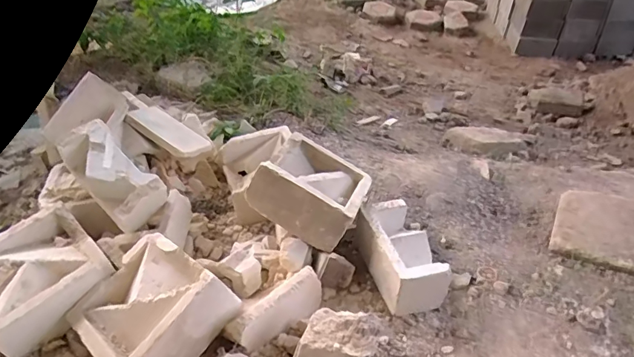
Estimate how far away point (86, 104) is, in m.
1.027
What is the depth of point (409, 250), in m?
0.841
